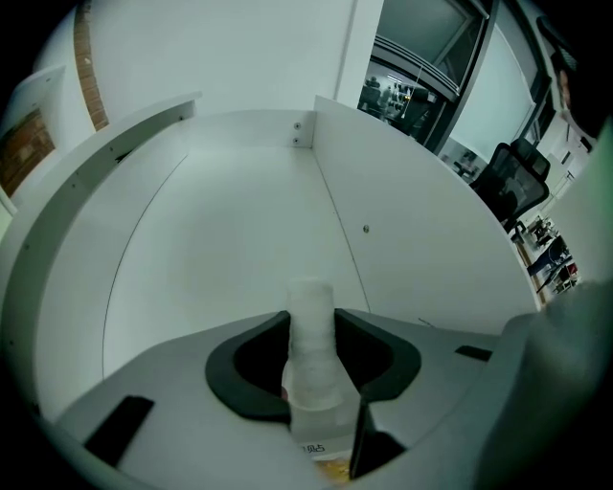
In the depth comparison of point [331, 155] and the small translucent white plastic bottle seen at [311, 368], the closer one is the small translucent white plastic bottle seen at [311, 368].
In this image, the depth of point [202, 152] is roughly 23.0 cm.
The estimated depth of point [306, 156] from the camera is 25.3 cm.
